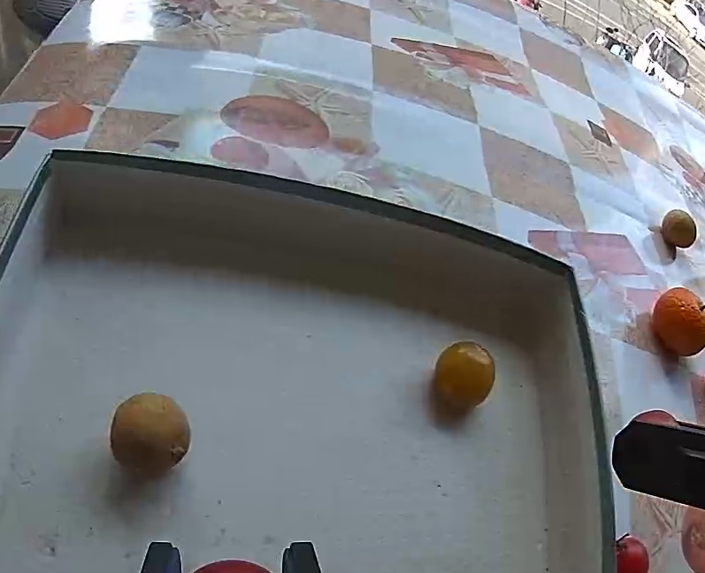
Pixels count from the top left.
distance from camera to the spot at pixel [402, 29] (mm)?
373 millimetres
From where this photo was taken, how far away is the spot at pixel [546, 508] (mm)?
188 millimetres
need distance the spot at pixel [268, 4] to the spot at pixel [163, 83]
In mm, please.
129 millimetres
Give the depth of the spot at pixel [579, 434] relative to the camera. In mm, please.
183 millimetres
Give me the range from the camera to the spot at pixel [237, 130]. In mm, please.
253 millimetres
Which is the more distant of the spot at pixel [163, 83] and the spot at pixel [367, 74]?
the spot at pixel [367, 74]
